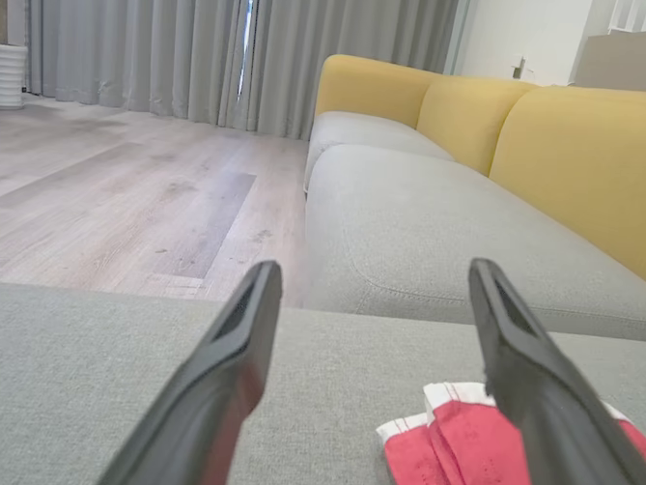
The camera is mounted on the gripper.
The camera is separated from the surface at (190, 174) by 2207 millimetres.
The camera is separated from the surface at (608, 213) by 952 millimetres.
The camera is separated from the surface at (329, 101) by 2777 millimetres.
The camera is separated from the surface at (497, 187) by 1275 millimetres.
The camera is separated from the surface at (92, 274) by 1192 millimetres.
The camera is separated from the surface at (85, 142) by 2433 millimetres.
